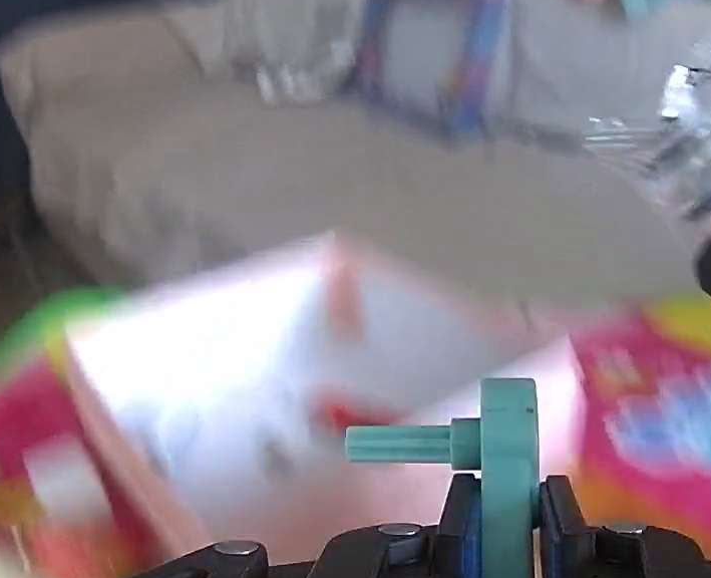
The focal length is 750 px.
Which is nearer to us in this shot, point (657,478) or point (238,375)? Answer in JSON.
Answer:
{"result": "point (657,478)"}
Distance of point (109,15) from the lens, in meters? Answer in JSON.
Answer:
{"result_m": 1.967}
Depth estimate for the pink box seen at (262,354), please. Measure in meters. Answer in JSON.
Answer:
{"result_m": 0.465}
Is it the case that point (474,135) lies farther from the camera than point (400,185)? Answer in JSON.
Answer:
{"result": true}
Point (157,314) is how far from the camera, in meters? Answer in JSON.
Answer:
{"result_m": 0.414}
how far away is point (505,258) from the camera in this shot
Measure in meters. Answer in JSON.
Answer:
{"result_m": 0.757}
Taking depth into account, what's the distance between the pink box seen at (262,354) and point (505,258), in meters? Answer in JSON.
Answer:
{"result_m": 0.368}
